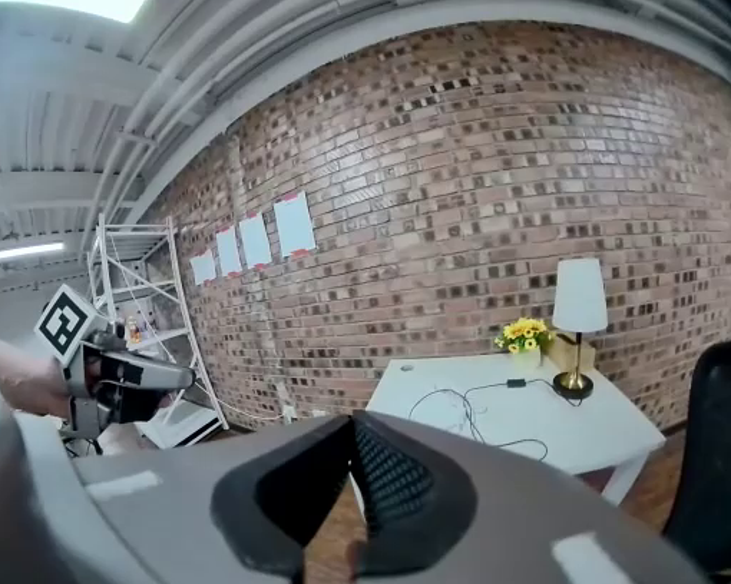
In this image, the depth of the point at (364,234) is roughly 0.958 m.
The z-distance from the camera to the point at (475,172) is 0.777 m.
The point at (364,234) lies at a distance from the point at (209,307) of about 1.288 m.
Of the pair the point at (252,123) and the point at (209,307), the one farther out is the point at (209,307).
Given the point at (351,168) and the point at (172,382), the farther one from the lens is the point at (351,168).
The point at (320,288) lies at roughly 1.067 m from the camera.
